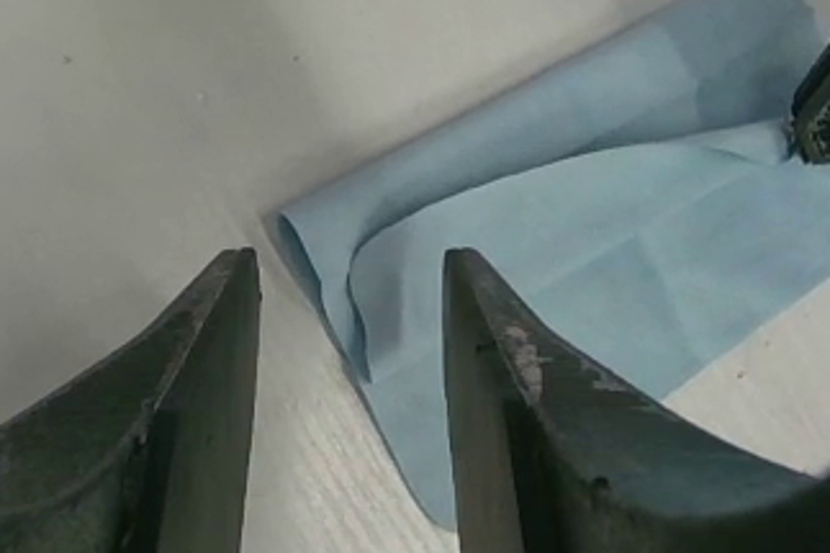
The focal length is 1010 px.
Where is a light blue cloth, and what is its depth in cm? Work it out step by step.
Position in the image: (635, 189)
Opposite edges: (521, 85), (682, 382)
Apparent span = √((682 − 521)² + (382 − 85)²) = 338 px
Real span ≈ 7.0 cm
Distance from the camera = focal length × real span / apparent span = 1010 × 7.0 / 338 = 20.9 cm
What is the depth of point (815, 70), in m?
0.20
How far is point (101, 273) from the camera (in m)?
0.17
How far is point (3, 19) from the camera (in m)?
0.18
